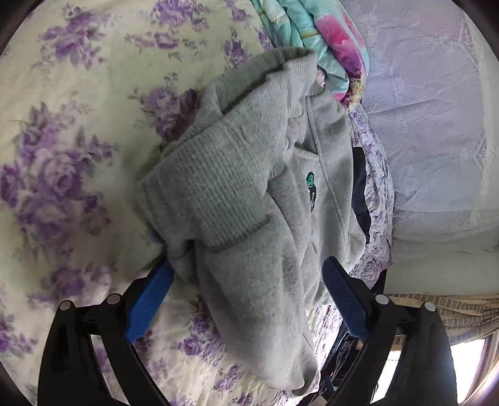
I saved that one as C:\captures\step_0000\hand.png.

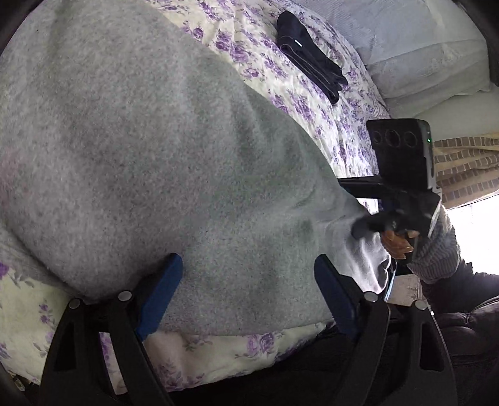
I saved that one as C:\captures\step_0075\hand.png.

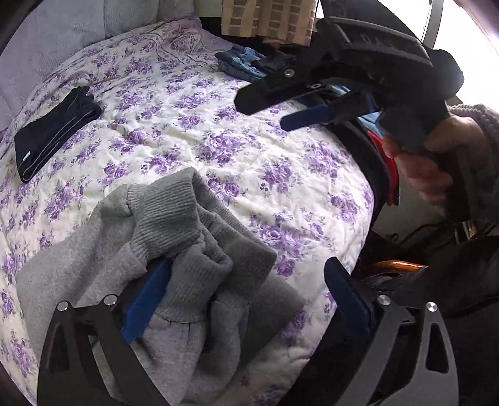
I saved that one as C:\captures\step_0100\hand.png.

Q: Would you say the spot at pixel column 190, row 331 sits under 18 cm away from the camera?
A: Yes.
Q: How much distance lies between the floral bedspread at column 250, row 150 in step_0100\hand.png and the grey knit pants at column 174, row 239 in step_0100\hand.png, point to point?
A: 20.2 cm.
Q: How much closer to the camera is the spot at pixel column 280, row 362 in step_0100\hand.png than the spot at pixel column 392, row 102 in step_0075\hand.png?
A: 60.1 cm.
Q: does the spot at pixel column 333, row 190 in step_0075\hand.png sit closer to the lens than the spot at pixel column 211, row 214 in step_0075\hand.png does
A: No.
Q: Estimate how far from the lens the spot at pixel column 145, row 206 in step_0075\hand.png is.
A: 9.0 cm.
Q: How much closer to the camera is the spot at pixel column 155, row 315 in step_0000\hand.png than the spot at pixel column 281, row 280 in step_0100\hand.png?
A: 4.6 cm.
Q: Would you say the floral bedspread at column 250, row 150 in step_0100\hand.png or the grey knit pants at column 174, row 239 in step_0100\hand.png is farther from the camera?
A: The floral bedspread.
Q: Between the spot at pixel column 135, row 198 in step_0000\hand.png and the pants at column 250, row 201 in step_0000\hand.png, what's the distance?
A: 6.5 cm.
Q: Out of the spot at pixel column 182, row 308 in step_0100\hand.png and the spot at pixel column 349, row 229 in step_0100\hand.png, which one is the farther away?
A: The spot at pixel column 349, row 229 in step_0100\hand.png.
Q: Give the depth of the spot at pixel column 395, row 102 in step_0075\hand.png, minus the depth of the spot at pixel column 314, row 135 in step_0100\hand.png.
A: 41.3 cm.
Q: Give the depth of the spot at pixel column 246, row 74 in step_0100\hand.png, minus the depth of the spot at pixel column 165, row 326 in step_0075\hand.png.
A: 32.2 cm.
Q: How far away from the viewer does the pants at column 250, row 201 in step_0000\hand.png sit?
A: 8.8 cm.
